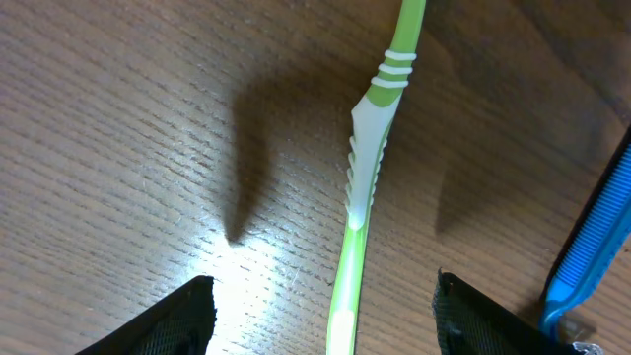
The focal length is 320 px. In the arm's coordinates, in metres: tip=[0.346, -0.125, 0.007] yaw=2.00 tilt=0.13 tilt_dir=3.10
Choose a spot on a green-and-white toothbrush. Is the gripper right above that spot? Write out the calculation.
Green-and-white toothbrush: pixel (373, 112)
Spot straight below the gripper: (312, 257)
Offset right in the image ~ 0.016 m
Offset up in the image ~ 0.052 m
Image right, in the arm's axes = (cos(yaw), sin(yaw)) = (cos(2.00), sin(2.00)) = (-0.416, 0.909)
Image up, in the arm's axes = (-sin(yaw), cos(yaw)) = (-0.909, -0.416)
Move = offset right * image right + offset up * image up = 0.016 * (-0.416, 0.909) + 0.052 * (-0.909, -0.416) = (-0.054, -0.007) m
Target = tip + move = (0.346, -0.125) + (-0.054, -0.007) = (0.292, -0.132) m
Length of the move = sqrt((-0.054)**2 + (-0.007)**2) = 0.054 m
Lined up (within 0.02 m)? 0.054 >= 0.02, so no
